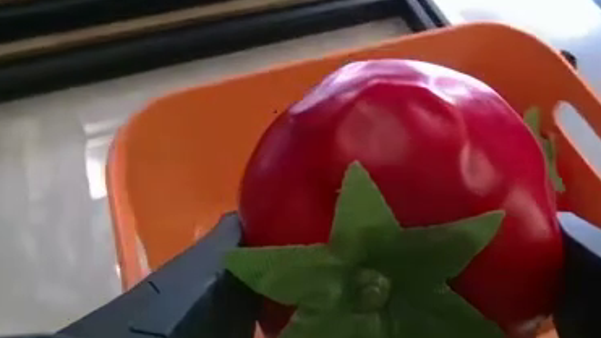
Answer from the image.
The tomato near (402, 235) is less than 5 cm from camera, true? (yes/no) No.
How far away does the spot at (462, 330) sit from the point where this was shot? 8.3 cm.
Given the spot at (447, 288) and the spot at (255, 88), return the one farther from the camera. The spot at (255, 88).
What distance is the spot at (473, 146) from the camera at? 8.3 cm.
